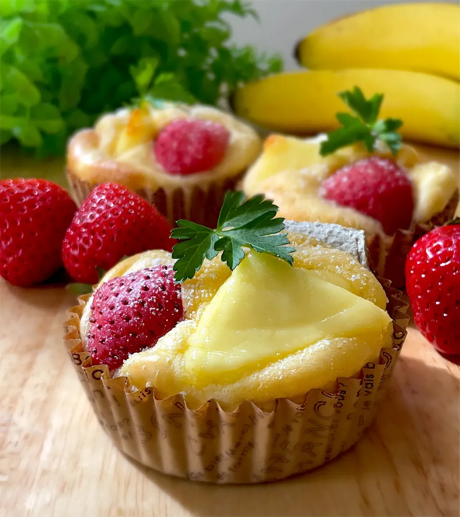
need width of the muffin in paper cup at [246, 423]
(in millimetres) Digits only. 62
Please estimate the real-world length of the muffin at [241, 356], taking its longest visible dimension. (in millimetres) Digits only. 71
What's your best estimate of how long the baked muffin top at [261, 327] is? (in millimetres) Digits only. 65
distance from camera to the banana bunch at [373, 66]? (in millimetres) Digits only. 379
